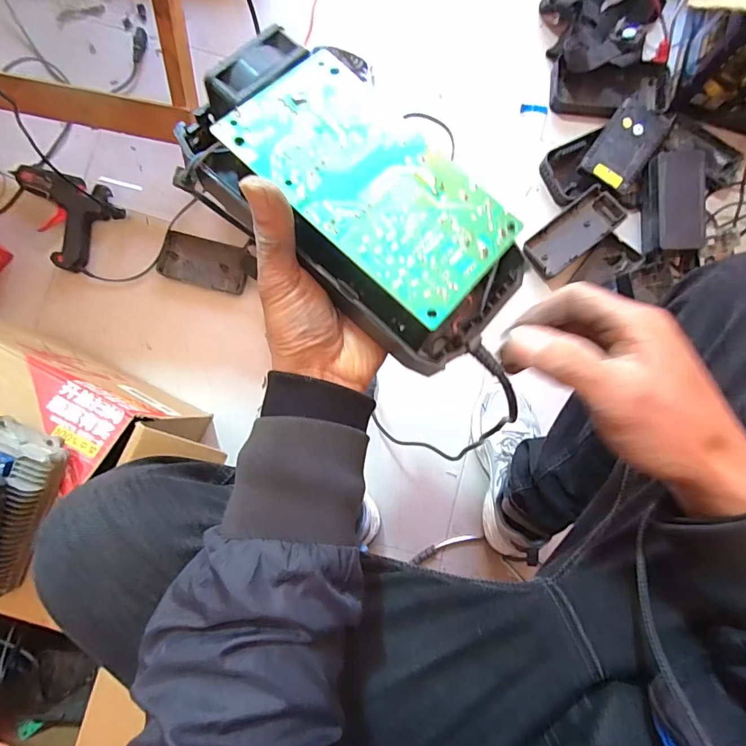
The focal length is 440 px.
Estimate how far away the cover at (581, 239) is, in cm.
80.4
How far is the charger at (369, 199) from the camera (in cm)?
27.0
